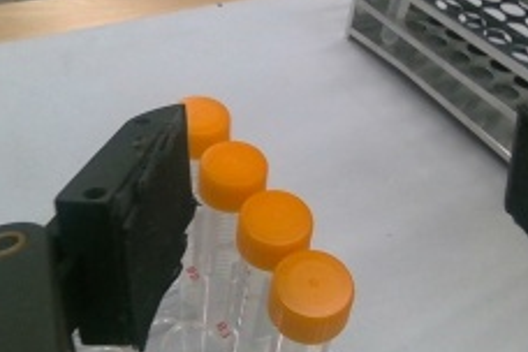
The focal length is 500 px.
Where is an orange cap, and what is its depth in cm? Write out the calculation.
Pixel: (311, 295)
Edge pixels: (311, 251), (311, 343)
Span in the image = 343 - 251 = 92 px
Actual span ≈ 2.2 cm
Distance from the camera = focal length * actual span / span in the image = 500 * 2.2 / 92 = 12.0 cm
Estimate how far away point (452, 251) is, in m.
0.289
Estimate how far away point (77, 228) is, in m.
0.068
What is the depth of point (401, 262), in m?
0.278
